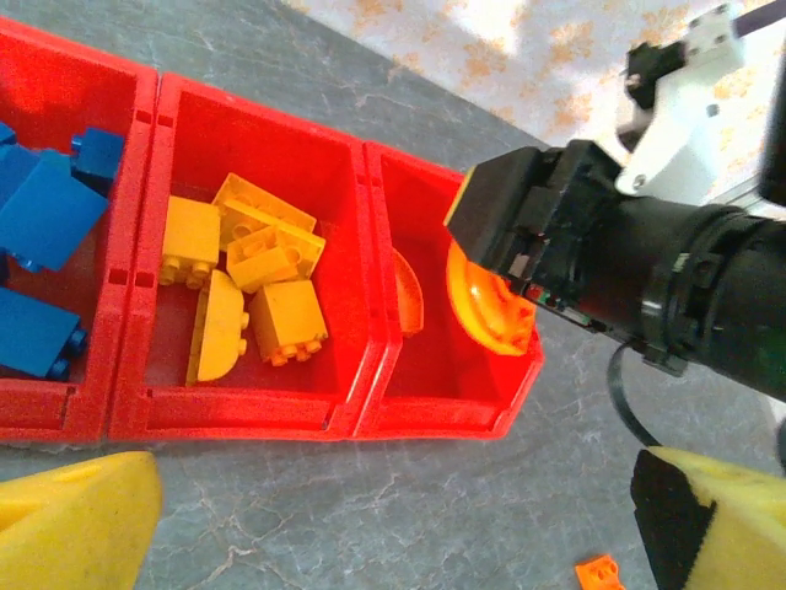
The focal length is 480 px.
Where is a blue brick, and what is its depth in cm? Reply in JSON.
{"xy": [42, 334], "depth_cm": 21.3}
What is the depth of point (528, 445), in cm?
38.1
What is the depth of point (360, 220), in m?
0.28
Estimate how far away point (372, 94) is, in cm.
47.0
